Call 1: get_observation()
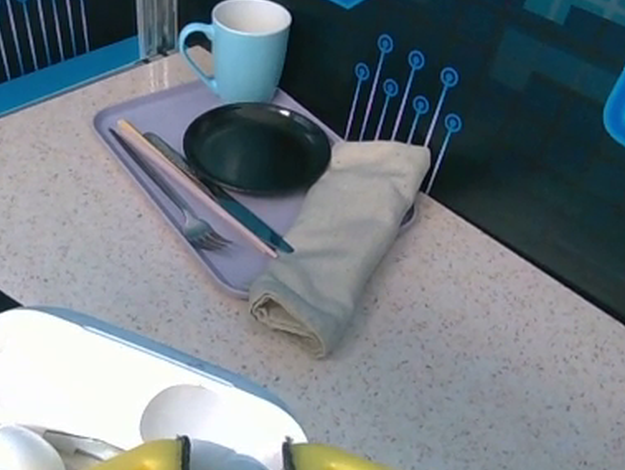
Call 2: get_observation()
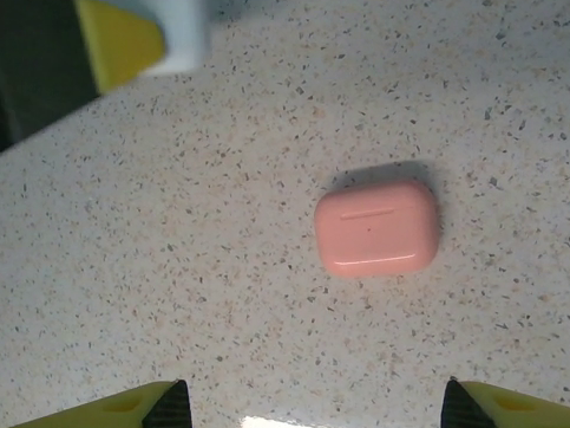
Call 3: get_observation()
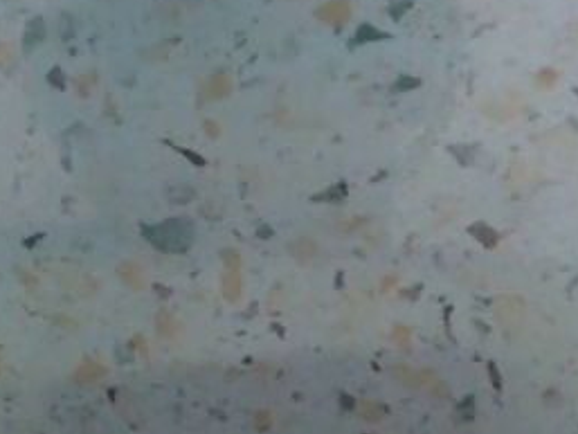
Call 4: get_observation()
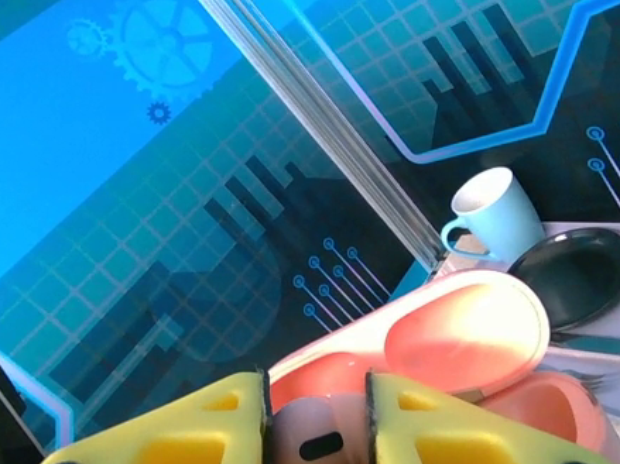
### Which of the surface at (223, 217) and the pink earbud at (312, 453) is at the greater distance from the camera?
the surface at (223, 217)

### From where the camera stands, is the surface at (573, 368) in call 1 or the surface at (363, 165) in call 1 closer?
the surface at (573, 368) in call 1

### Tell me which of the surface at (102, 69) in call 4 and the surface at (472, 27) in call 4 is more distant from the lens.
the surface at (102, 69) in call 4

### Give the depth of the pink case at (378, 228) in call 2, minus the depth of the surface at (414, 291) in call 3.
13.5cm

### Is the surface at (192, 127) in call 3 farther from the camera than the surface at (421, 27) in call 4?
no

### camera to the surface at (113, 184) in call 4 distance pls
~66.4cm

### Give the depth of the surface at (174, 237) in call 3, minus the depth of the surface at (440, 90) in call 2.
-14.6cm

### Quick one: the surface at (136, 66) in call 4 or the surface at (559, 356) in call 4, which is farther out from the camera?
the surface at (136, 66) in call 4

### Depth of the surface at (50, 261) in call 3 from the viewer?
~7.8cm

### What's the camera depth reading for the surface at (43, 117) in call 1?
~67.7cm

